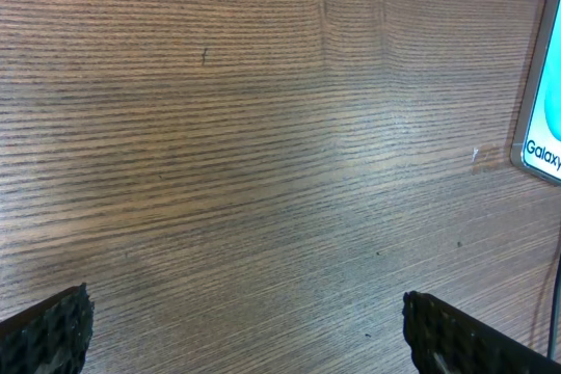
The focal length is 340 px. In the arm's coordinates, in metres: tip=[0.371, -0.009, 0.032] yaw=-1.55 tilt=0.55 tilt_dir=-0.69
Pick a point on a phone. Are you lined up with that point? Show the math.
Phone: at (558, 99)
Going straight down, the gripper lands at: (208, 263)
Offset right in the image ≈ 0.234 m
Offset up in the image ≈ 0.090 m
Image right, in the arm's axes = (cos(yaw), sin(yaw)) = (cos(-1.55), sin(-1.55)) = (0.021, -1.000)
Image up, in the arm's axes = (-sin(yaw), cos(yaw)) = (1.000, 0.021)
Move = offset right · image right + offset up · image up = 0.234 · (0.021, -1.000) + 0.090 · (1.000, 0.021) = (0.095, -0.232) m
New position = tip + move = (0.371, -0.009) + (0.095, -0.232) = (0.466, -0.241) m
Length of the move = √(0.095² + (-0.232)²) = 0.251 m
Lined up (within 0.02 m)? 0.251 ≥ 0.02, so no
